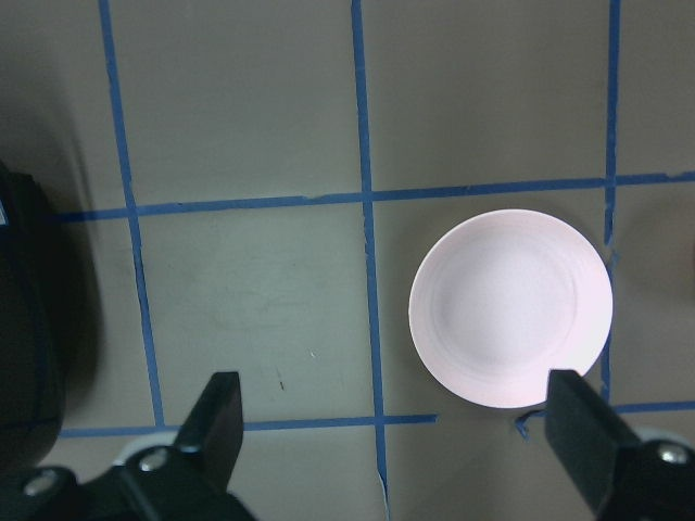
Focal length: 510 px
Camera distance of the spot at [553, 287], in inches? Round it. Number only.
20
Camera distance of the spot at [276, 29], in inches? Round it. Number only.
19
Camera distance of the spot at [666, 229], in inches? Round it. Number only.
20
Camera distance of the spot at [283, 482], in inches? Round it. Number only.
22
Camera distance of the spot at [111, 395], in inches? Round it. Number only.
22
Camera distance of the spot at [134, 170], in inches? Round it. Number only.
20
